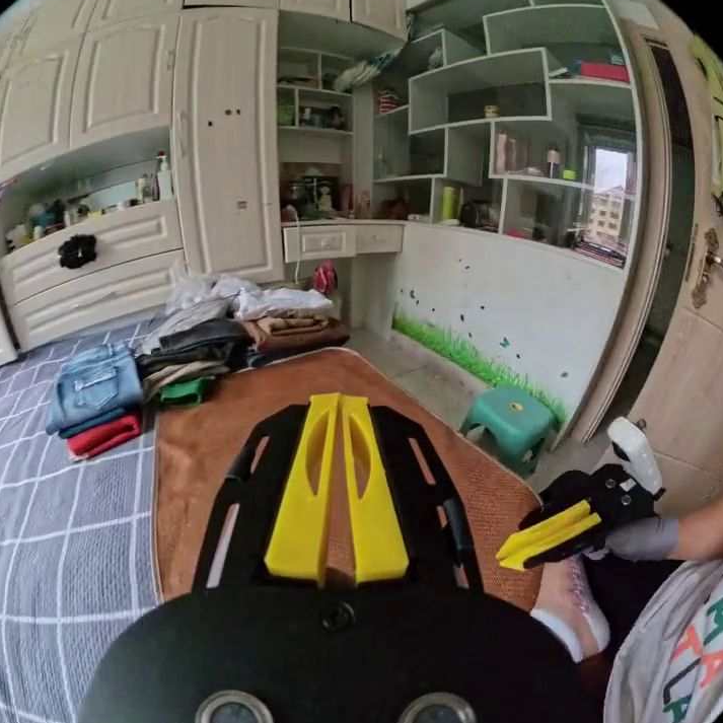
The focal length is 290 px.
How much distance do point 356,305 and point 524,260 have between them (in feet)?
6.181

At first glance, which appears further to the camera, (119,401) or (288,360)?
(288,360)

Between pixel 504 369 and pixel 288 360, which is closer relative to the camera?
pixel 288 360

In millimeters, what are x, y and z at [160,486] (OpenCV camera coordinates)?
(-559, 333, 616)

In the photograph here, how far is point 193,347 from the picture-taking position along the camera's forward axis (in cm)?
107.4

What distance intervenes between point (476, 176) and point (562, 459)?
247.8 cm

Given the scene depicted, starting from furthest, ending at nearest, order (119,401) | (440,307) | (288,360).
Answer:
1. (440,307)
2. (288,360)
3. (119,401)

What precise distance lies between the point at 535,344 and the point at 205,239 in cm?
240.0

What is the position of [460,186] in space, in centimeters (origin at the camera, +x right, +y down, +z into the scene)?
(92.2, -162.4, 230.6)

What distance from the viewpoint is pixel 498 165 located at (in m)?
1.771

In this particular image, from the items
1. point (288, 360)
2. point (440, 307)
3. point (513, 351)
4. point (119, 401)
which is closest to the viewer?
point (119, 401)

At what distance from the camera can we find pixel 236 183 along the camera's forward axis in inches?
65.80

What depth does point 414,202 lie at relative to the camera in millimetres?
2835

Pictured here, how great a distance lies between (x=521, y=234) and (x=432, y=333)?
1.203 meters

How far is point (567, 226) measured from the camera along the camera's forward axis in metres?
1.707

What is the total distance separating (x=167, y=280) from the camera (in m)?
1.686

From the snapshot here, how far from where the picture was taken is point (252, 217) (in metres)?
1.854

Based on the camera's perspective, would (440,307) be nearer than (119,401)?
No

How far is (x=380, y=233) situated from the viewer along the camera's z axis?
2.539 meters

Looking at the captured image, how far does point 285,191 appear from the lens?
2507 millimetres

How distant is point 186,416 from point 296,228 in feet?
5.372

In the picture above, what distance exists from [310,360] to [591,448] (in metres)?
2.187

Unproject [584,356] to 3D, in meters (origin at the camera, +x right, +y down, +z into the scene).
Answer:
(1.439, -0.077, 1.533)
